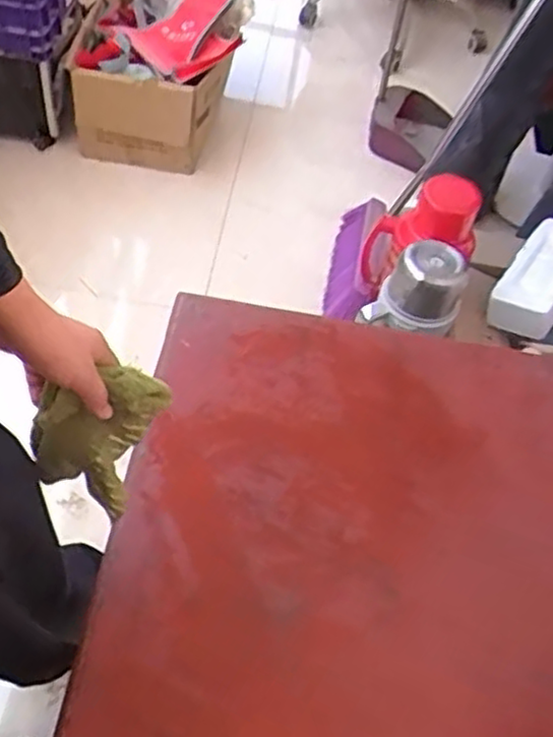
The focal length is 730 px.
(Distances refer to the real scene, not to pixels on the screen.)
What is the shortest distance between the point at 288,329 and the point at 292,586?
1.076 feet

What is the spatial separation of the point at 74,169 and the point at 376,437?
1293mm

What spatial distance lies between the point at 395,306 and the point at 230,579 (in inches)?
26.04

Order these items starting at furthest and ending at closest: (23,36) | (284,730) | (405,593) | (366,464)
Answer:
1. (23,36)
2. (366,464)
3. (405,593)
4. (284,730)

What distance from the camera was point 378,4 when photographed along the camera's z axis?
7.606ft

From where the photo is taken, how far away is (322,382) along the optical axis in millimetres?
878

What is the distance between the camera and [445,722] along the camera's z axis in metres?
0.66

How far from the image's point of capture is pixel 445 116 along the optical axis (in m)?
1.82

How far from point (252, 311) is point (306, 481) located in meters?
0.25

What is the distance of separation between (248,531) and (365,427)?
0.19m

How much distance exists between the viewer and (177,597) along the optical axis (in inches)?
27.87

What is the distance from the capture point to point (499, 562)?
0.75 meters

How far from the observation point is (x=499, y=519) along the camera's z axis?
0.78 metres

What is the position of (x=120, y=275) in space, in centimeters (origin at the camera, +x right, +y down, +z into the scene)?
(-38.9, -22.9, 181.8)

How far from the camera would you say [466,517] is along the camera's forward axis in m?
0.78

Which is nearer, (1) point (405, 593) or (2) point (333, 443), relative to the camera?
(1) point (405, 593)

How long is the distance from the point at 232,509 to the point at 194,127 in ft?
3.75

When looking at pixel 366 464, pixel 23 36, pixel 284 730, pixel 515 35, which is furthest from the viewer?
pixel 23 36

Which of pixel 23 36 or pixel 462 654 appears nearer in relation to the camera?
pixel 462 654

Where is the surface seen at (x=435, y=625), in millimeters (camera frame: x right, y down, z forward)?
(153, 247, 706)

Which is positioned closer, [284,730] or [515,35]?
[284,730]

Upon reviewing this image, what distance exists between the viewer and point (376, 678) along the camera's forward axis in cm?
68.0

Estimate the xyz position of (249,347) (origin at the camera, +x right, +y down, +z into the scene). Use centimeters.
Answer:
(-3.4, -2.6, 91.0)
